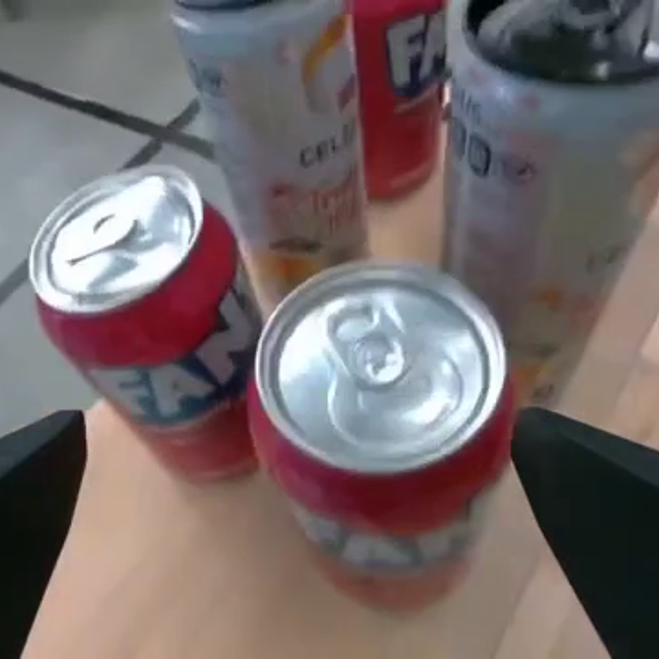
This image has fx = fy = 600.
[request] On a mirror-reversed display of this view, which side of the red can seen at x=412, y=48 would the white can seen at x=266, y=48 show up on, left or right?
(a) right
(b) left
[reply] a
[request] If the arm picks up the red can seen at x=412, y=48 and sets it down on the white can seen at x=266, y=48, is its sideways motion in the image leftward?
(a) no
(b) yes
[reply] b
